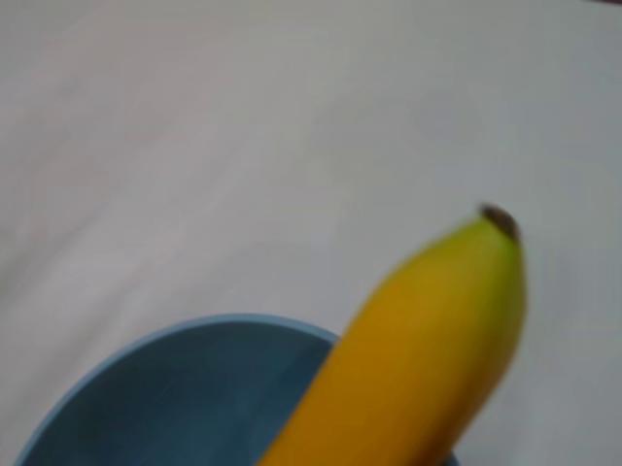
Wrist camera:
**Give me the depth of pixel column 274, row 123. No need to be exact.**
Roughly 41cm.

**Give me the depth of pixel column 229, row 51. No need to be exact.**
Roughly 46cm.

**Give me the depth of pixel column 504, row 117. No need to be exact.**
Roughly 37cm.

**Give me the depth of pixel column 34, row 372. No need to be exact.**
Roughly 34cm.

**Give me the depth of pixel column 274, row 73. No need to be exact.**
Roughly 43cm.

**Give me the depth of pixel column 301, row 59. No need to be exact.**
Roughly 44cm.

